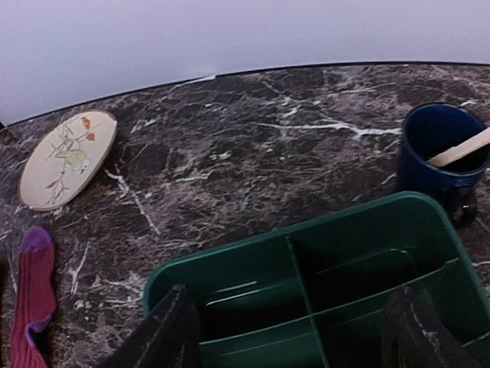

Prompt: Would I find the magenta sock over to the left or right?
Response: left

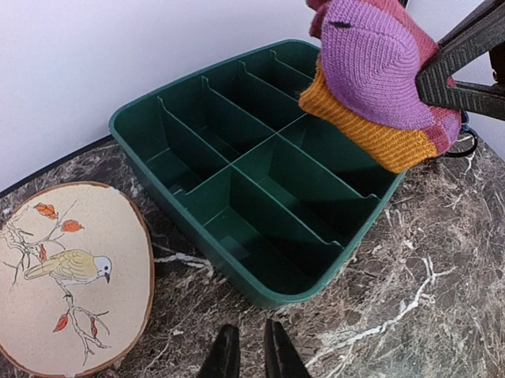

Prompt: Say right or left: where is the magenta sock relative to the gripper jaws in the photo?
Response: right

